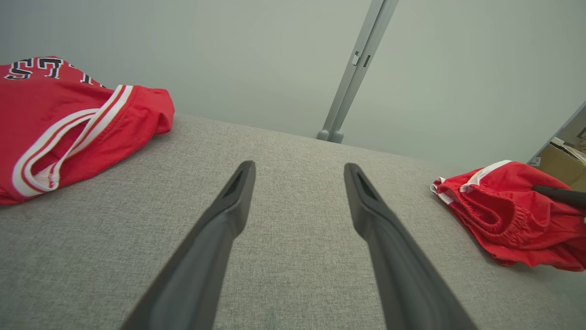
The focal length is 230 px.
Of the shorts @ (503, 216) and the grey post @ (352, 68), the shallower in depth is the shorts.
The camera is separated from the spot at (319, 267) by 196 mm.
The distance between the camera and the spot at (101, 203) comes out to 186 mm.
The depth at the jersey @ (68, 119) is 198 mm.
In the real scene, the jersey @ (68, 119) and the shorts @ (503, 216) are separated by 490 mm, point to point.
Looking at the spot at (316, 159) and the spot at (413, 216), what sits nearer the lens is the spot at (413, 216).
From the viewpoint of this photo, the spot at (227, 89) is 581 mm away.
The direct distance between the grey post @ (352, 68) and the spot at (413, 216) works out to 479 mm.
